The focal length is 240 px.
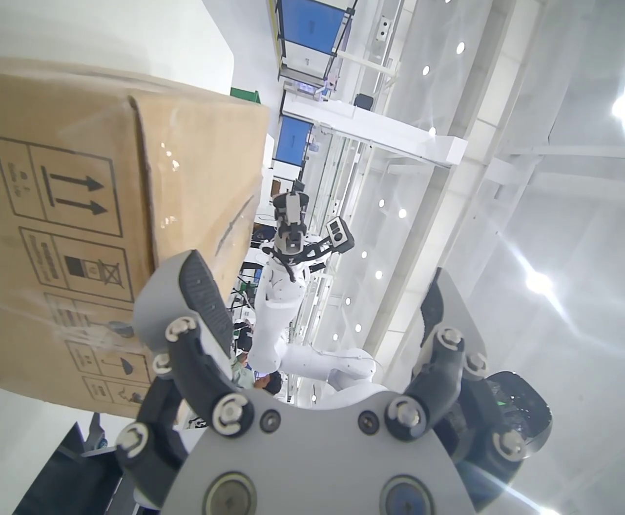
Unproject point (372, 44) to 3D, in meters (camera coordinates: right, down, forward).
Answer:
(1.154, -4.642, 4.853)

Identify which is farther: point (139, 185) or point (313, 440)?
point (139, 185)

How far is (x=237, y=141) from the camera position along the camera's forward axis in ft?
0.661

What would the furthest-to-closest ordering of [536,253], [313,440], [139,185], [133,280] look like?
[536,253]
[133,280]
[139,185]
[313,440]

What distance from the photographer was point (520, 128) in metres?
3.972

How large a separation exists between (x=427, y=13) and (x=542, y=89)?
3.121 metres

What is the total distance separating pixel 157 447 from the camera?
6.2cm

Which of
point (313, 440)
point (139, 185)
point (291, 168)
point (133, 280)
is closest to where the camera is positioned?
point (313, 440)

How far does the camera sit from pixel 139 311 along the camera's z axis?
0.080 metres

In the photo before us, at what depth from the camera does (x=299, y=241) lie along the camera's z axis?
1.351 feet

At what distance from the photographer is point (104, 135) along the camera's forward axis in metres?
0.077

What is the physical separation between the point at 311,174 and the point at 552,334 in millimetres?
6196

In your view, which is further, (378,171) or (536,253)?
(378,171)

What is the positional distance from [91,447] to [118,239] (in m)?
1.147

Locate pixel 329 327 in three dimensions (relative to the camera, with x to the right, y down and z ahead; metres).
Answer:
(0.353, 2.270, 7.530)

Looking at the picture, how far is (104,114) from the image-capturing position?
73 millimetres

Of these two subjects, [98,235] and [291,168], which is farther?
[291,168]

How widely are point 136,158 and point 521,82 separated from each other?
6202 mm

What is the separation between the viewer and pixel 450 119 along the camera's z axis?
4.649 metres

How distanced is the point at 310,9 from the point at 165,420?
13.854 feet

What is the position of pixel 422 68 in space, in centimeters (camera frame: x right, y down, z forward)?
(241.2, -442.7, 521.0)

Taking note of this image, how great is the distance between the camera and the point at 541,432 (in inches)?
16.64

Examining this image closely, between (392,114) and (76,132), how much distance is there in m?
6.884
